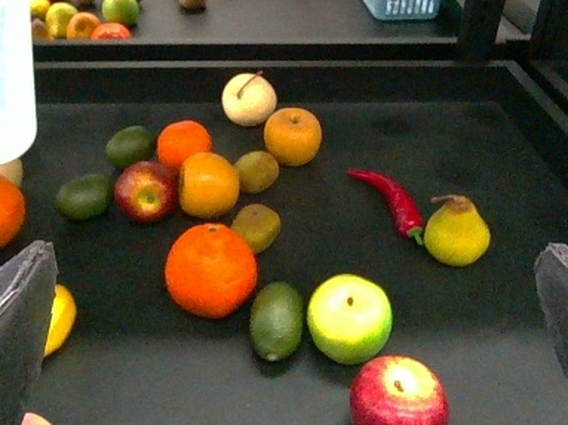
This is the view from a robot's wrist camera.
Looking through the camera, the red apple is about 0.472 m away.
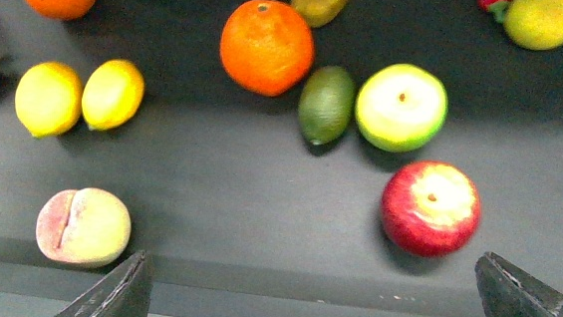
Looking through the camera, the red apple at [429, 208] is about 0.325 m away.
